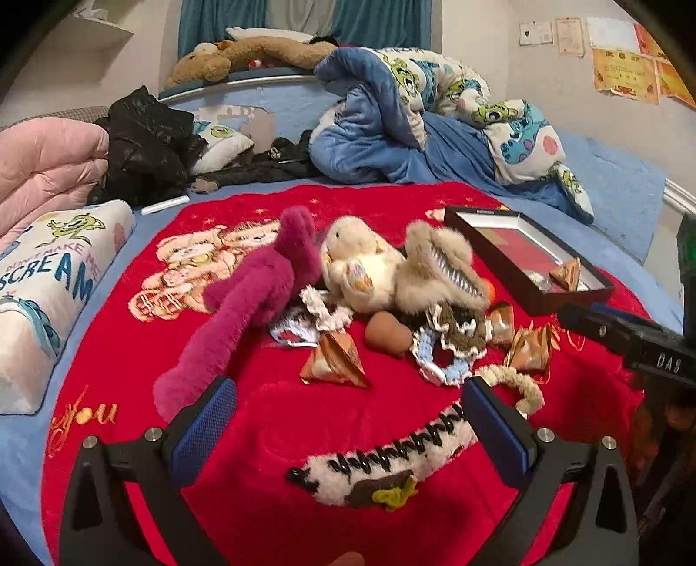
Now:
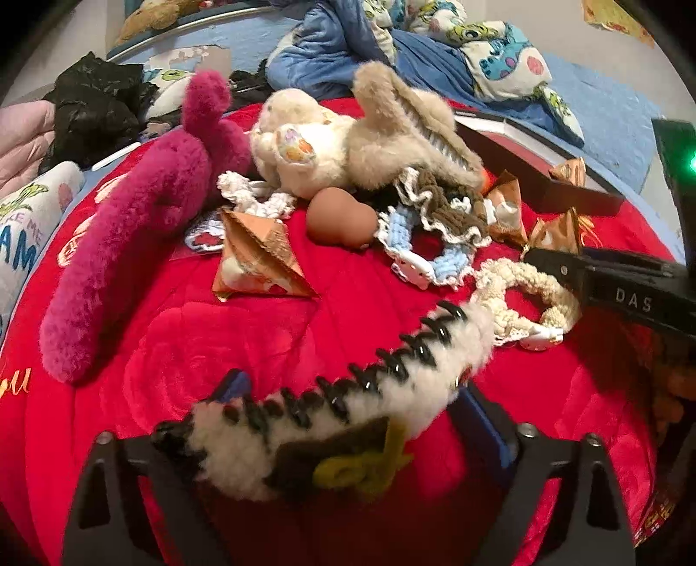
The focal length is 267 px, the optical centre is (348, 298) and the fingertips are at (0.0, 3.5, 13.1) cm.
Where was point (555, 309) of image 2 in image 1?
[525, 400]
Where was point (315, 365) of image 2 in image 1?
[370, 434]
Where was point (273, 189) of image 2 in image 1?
[335, 299]
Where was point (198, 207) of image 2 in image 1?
[281, 309]
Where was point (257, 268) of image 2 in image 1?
[340, 369]
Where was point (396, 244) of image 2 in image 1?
[423, 356]
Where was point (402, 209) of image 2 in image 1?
[428, 330]
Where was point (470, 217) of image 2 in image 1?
[473, 339]
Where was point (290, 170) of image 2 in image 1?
[355, 295]
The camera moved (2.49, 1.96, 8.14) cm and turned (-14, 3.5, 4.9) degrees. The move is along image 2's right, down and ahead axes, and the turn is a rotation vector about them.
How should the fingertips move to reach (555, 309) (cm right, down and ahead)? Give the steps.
Same point in image 1: (525, 400)
Lens distortion: too large to triangulate
Depth by eye ≈ 11.1 cm
Right of the camera ≈ 11.1 cm
Down from the camera ≈ 0.6 cm
From the fingertips = (right, down, depth) - fingertips = (11.1, 0.6, 11.1) - (0.0, 3.5, 13.1) = (11.1, -2.9, -2.0) cm
Between the fingers? no
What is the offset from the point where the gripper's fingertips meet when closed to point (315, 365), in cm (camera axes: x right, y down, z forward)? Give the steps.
Same point in image 1: (370, 434)
Lens distortion: too large to triangulate
Depth by eye ≈ 10.9 cm
Right of the camera = (x - centre x) · depth / focal length = (315 - 348) · 10.9 / 267 = -1.3 cm
Down from the camera = (y - centre y) · depth / focal length = (365 - 298) · 10.9 / 267 = 2.7 cm
From the fingertips = (right, down, depth) - fingertips = (-1.3, 2.7, 10.9) - (0.0, 3.5, 13.1) = (-1.3, -0.8, -2.2) cm
Between the fingers? maybe
